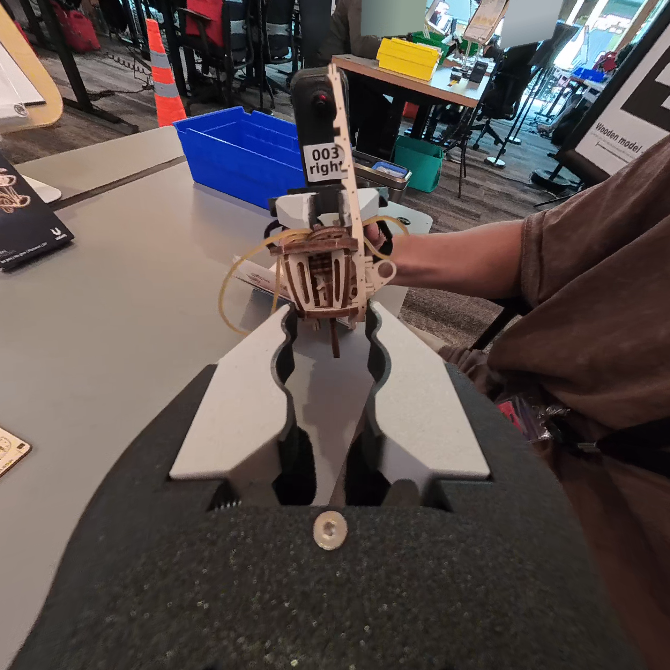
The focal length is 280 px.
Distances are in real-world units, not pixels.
[INFO] pixel (x=449, y=190) ↔ pixel (x=470, y=282) distance: 2606 millimetres.
[INFO] pixel (x=522, y=257) distance from lens: 355 millimetres.
[INFO] depth at pixel (x=311, y=269): 125 millimetres.
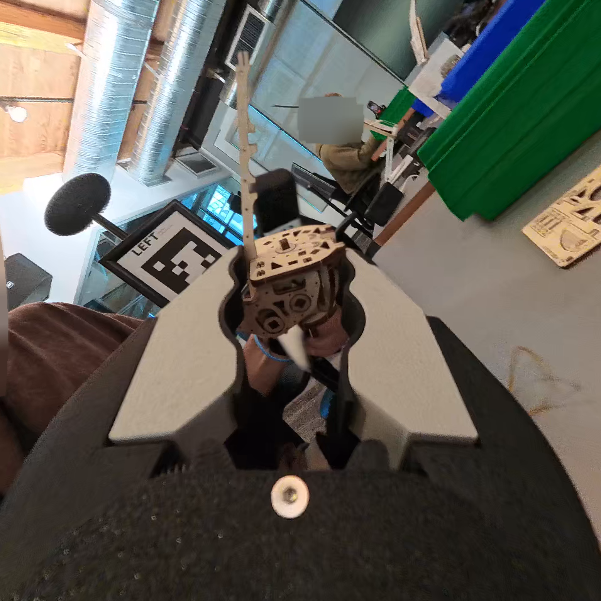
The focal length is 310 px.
[INFO] pixel (x=444, y=35) ↔ pixel (x=540, y=89) distance: 4287 millimetres.
[INFO] pixel (x=573, y=59) distance from lens: 280 millimetres.
[INFO] depth at pixel (x=540, y=89): 297 millimetres.
